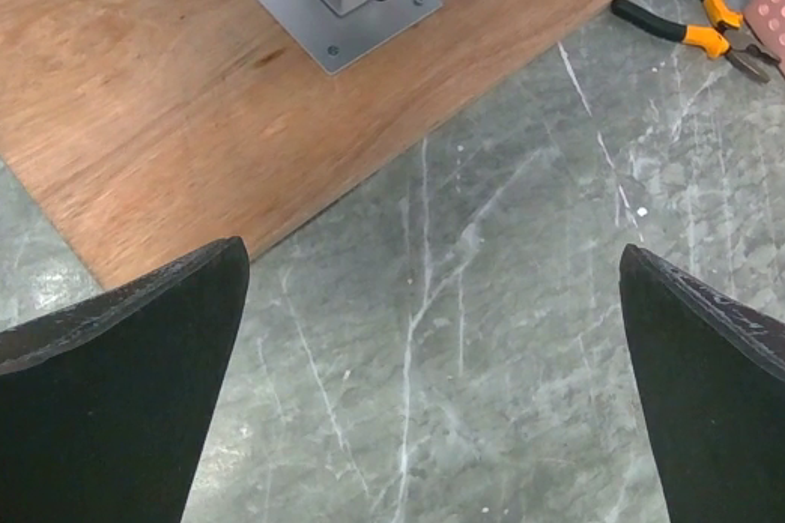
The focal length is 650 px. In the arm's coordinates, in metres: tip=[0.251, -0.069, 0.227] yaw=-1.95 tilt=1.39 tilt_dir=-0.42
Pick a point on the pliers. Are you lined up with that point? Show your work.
Pliers: at (728, 41)
Where the gripper would land if lowered vertically: (347, 407)
Error right in the picture ~ 0.268 m
Error up in the picture ~ 0.283 m
Picture right, in the arm's axes = (cos(yaw), sin(yaw)) = (cos(-1.95), sin(-1.95)) = (-0.370, -0.929)
Picture up, in the arm's axes = (-sin(yaw), cos(yaw)) = (0.929, -0.370)
Move = error right * picture right + error up * picture up = 0.268 * (-0.370, -0.929) + 0.283 * (0.929, -0.370) = (0.164, -0.354) m
New position = tip + move = (0.251, -0.069) + (0.164, -0.354) = (0.415, -0.423) m
Distance to move = sqrt(0.164**2 + (-0.354)**2) = 0.390 m
Lined up (within 0.02 m)? 0.390 >= 0.02, so no
